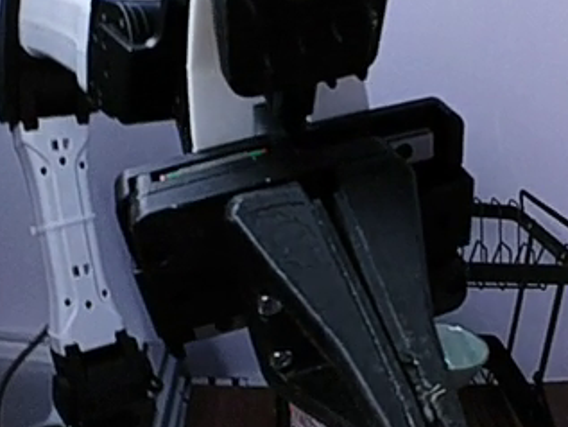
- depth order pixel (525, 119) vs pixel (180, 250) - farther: Pixel (525, 119).
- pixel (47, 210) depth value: 19 inches.
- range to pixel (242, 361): 29 inches.
